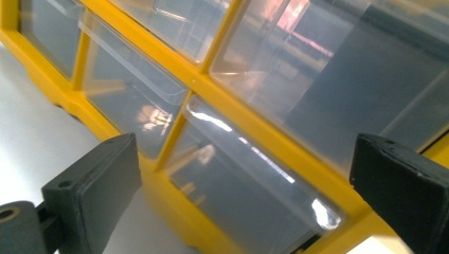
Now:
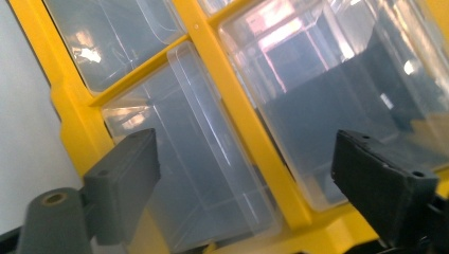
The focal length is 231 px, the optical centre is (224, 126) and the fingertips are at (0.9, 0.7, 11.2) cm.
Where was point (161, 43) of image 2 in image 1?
[176, 106]
